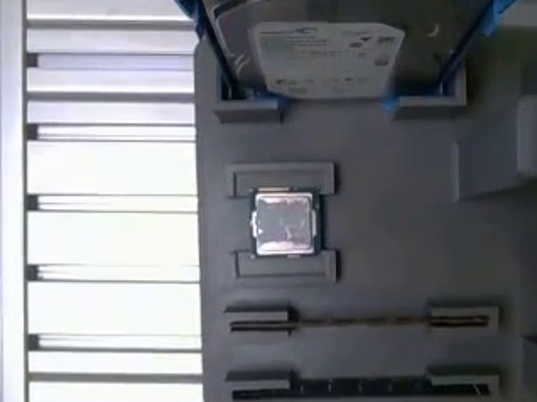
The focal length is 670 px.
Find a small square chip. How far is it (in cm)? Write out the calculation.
Location: (282, 213)
Edges: (250, 222), (316, 222)
Size in the image = 316 - 250 = 66 px
Real size ~ 3.5 cm
Depth = focal length * real size / size in the image = 670 * 3.5 / 66 = 35.5 cm
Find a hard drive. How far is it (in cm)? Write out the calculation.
Location: (341, 16)
Edges: (184, 11), (500, 13)
Size in the image = sqrt((500 - 184)**2 + (13 - 11)**2) = 316 px
Real size ~ 11.2 cm
Depth = focal length * real size / size in the image = 670 * 11.2 / 316 = 23.7 cm
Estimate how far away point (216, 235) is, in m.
0.364
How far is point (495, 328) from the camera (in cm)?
34.7
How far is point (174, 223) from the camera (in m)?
0.373
